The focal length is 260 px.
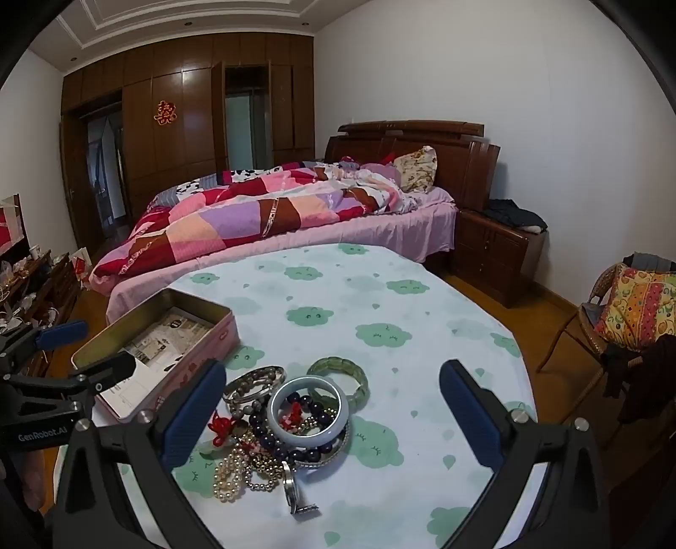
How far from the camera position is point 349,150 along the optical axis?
243.0cm

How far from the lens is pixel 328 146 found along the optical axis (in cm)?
276.0

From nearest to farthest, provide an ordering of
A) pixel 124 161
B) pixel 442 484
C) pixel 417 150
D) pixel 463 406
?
1. pixel 463 406
2. pixel 442 484
3. pixel 417 150
4. pixel 124 161

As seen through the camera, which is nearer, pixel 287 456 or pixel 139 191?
pixel 287 456

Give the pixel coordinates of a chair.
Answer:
(592, 330)

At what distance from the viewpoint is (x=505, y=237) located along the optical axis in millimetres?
1197

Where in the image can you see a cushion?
[638, 308]

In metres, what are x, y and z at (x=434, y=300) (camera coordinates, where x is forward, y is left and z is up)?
(0.374, -0.160, -0.018)

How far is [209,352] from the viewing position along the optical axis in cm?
26.4

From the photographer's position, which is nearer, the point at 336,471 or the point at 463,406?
the point at 463,406

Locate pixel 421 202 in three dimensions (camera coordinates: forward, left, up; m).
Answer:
(1.460, -0.563, 0.524)

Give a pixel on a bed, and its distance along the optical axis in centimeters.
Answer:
(380, 228), 122.5 centimeters

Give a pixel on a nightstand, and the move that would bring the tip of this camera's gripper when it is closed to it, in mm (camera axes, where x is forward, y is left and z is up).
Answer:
(494,258), offset (1169, -971, 214)

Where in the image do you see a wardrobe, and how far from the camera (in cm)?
[178, 118], 224.3 cm

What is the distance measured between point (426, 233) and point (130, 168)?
10.821ft

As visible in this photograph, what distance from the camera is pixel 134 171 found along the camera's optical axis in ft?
7.370

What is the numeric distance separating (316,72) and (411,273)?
3792mm

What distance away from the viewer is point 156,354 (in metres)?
0.279

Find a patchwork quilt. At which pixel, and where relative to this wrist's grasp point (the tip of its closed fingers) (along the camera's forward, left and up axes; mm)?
(237, 220), offset (842, 374, 310)

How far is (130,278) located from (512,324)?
1.857 metres

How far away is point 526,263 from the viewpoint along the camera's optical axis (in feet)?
3.851

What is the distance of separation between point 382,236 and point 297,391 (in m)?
1.081

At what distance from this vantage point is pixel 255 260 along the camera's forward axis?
50.5cm
